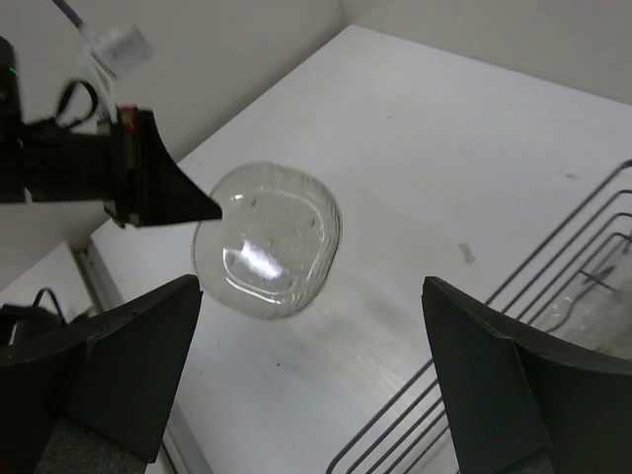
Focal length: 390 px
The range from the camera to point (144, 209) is 0.323 m.
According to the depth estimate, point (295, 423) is 0.423 m from the camera.
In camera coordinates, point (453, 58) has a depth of 0.676 m.
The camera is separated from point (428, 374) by 0.408 m.
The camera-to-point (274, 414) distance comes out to 0.436 m.
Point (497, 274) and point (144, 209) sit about 0.376 m from each other.
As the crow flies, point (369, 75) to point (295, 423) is 0.598 m.
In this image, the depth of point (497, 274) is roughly 0.444 m.
